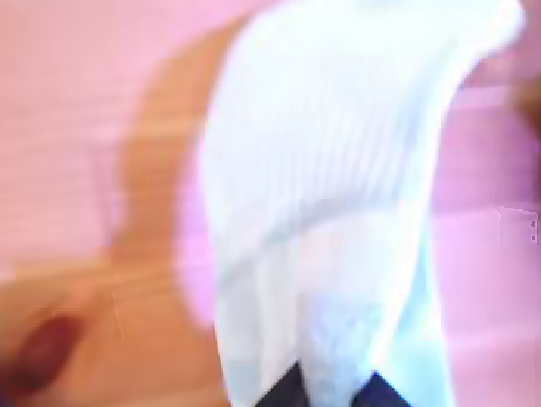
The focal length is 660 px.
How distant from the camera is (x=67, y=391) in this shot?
0.725 feet

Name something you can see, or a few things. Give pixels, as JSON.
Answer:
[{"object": "pale blue sock", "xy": [336, 208]}]

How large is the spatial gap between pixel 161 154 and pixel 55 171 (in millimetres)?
34

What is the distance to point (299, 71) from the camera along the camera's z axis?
0.166 m

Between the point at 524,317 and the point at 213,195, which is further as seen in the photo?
the point at 524,317

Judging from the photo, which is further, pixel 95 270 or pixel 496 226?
pixel 496 226

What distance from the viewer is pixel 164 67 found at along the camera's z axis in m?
0.231

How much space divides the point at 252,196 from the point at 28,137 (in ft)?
0.328

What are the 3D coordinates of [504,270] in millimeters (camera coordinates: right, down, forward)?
(92, 26, 257)

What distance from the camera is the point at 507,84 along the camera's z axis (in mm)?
259

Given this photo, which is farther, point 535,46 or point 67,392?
point 535,46

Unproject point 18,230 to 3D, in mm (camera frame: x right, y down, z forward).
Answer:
(-81, 9, 220)

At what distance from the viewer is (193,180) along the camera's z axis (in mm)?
232

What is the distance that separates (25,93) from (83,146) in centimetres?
2.4

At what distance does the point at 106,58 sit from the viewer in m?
0.227

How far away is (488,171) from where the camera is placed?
0.840 feet

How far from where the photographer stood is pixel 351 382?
0.113 meters
